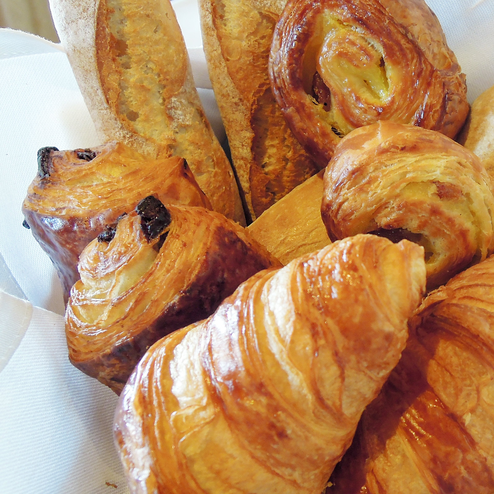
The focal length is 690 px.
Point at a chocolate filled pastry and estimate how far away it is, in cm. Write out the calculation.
Pixel: (152, 283)
Edge pixels: (69, 347), (234, 222)
Apparent size = sqrt((234 - 69)**2 + (347 - 222)**2) = 207 px
Actual size ~ 7.5 cm
Depth = focal length * actual size / apparent size = 690 * 7.5 / 207 = 25.0 cm
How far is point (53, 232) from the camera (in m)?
0.281
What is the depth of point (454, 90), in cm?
29.5
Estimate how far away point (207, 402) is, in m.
0.205
